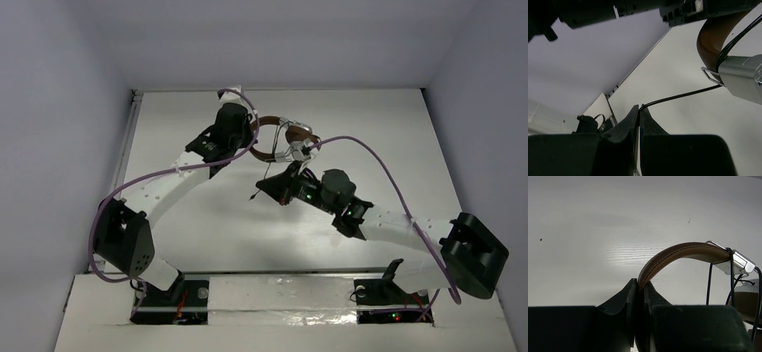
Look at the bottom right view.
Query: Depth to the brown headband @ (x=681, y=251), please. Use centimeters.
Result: 12.4 centimeters
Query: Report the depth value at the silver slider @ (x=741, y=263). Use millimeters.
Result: 149 millimeters
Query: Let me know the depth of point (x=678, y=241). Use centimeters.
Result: 39.5 centimeters
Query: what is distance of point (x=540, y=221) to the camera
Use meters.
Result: 0.299 meters
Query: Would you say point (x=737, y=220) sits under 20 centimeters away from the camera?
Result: No
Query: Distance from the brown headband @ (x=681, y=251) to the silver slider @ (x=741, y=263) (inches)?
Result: 3.0 inches
